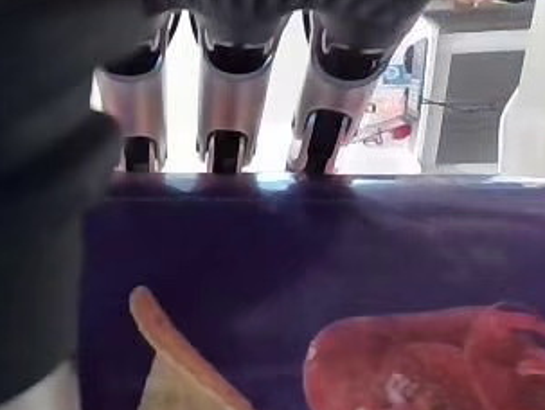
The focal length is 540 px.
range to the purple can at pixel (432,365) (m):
0.094
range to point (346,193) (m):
0.100
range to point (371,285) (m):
0.094
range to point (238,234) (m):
0.090
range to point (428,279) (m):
0.096
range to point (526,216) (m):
0.105
